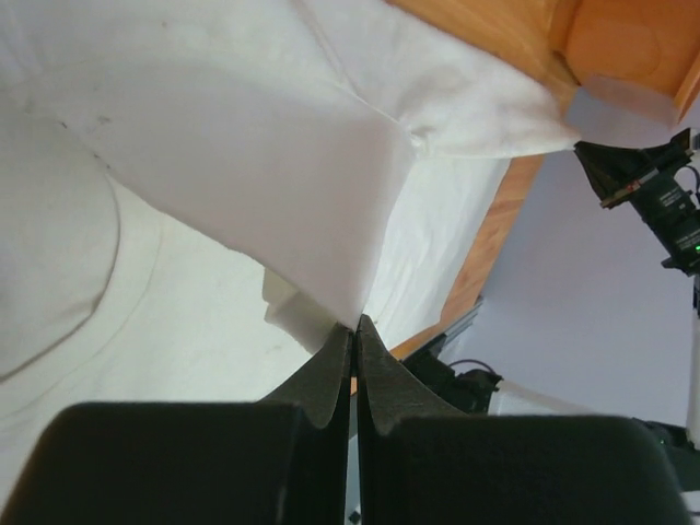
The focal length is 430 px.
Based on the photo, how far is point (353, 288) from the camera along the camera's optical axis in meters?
0.146

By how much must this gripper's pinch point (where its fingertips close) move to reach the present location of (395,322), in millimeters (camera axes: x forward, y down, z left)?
(434, 57, -53)

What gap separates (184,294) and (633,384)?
91.7 centimetres

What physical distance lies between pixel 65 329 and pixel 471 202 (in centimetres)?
50.6

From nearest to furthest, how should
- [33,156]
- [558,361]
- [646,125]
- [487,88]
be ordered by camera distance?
[33,156] → [487,88] → [646,125] → [558,361]

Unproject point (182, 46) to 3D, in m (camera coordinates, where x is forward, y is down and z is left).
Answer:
(0.187, -0.097, 0.077)

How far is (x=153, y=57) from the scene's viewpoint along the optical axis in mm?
180

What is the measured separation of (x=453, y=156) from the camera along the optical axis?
0.456 m

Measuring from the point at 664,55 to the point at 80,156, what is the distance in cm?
54.8

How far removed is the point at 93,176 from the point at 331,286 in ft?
0.394

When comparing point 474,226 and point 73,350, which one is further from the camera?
point 474,226

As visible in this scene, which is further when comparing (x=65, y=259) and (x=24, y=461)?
(x=24, y=461)

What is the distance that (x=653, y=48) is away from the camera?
0.451 metres

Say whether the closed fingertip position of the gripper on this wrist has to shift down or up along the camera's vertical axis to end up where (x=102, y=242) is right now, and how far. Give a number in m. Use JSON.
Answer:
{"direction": "up", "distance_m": 0.031}

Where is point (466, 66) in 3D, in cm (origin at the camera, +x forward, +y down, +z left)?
(39.0, -18.3, -10.0)

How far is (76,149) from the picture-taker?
0.564 ft

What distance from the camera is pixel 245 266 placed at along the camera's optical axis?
289mm

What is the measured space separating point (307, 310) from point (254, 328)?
0.203 m

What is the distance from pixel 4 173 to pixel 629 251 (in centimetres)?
91.9

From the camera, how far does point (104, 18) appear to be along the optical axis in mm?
159

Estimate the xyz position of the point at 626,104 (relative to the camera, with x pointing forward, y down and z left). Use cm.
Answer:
(69.1, -26.4, -44.0)

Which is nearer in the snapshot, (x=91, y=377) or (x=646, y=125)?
(x=91, y=377)

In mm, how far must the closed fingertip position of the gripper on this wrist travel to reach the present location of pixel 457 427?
117

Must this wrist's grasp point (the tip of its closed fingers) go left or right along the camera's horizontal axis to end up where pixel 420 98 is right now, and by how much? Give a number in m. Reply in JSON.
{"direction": "right", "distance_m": 0.053}

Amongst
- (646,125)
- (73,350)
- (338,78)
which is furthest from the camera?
(646,125)

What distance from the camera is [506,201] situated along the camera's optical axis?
754 millimetres

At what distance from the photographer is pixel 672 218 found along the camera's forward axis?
21.23 inches
